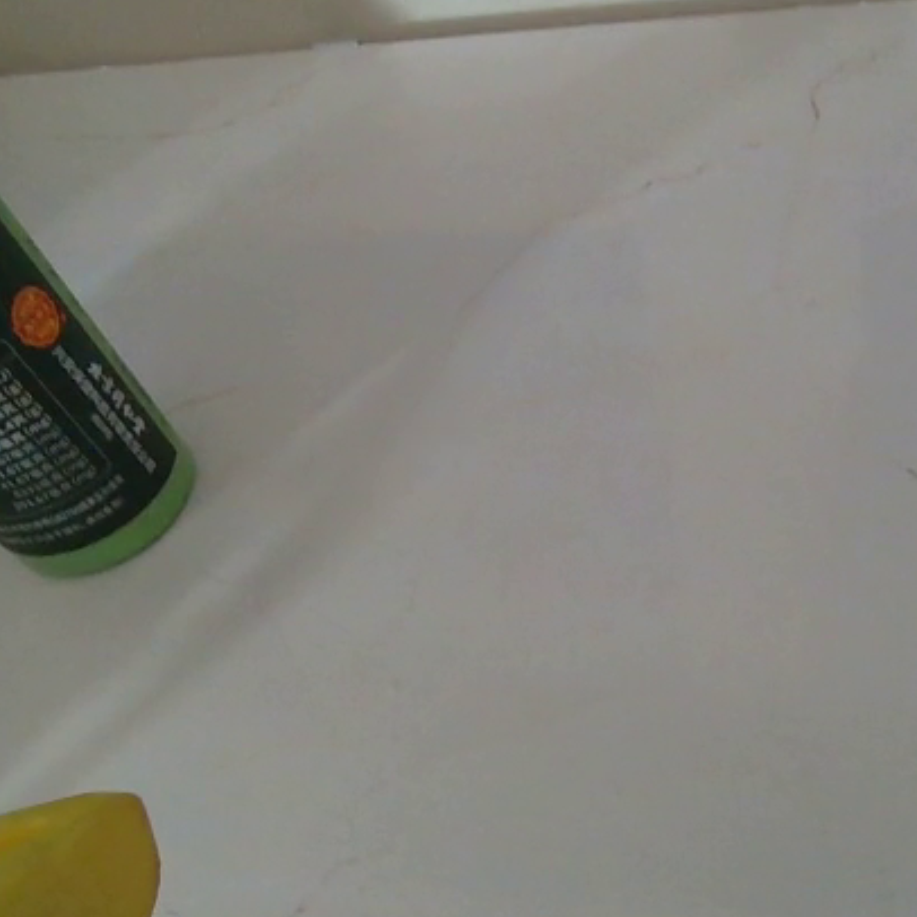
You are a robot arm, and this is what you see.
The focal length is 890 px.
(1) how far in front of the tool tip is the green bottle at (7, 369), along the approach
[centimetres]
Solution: about 10.7 centimetres
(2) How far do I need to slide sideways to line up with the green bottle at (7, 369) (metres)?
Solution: left by 0.121 metres
